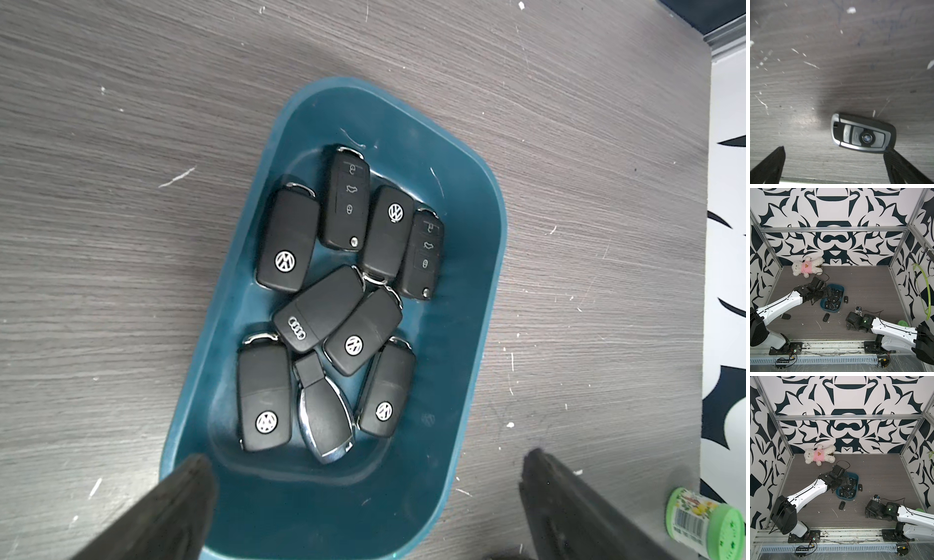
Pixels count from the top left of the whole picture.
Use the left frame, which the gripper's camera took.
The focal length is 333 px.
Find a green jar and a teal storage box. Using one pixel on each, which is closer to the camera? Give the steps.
Green jar: at (703, 530), depth ≈ 40.9 cm
Teal storage box: at (471, 309), depth ≈ 23.4 cm
Comparison: 23.4 < 40.9
Closer to the camera: teal storage box
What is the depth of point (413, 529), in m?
0.20
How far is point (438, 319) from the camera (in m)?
0.26
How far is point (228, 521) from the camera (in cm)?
17.2
